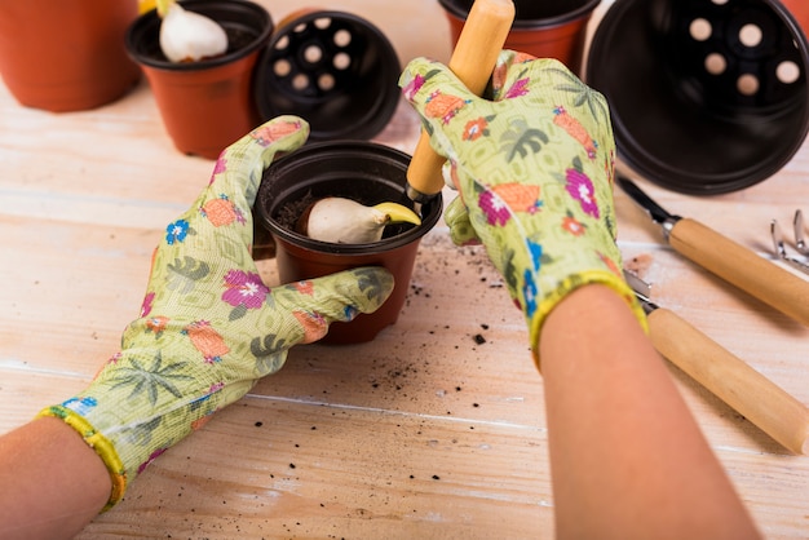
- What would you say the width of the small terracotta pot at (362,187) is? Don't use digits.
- ten centimetres
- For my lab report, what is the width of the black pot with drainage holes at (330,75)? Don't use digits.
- nine centimetres
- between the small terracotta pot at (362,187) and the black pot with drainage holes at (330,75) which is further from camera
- the black pot with drainage holes
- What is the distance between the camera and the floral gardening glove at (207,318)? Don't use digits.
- fifty-seven centimetres
